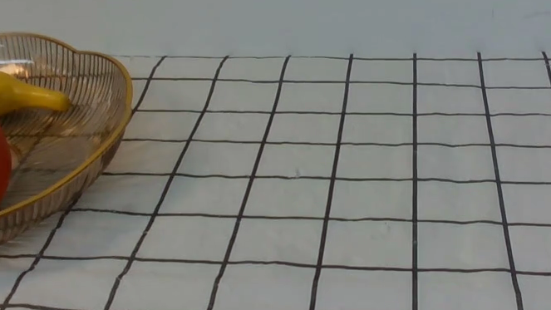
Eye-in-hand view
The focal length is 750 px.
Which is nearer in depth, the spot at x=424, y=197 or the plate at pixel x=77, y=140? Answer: The spot at x=424, y=197, I think.
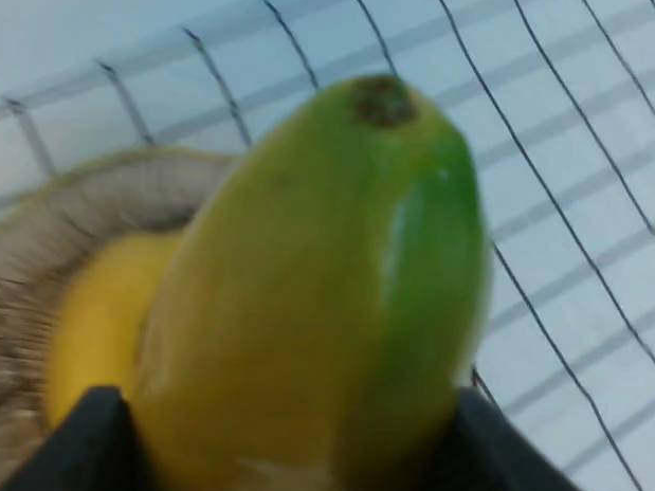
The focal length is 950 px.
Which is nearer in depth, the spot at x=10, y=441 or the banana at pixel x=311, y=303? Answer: The banana at pixel x=311, y=303, I think.
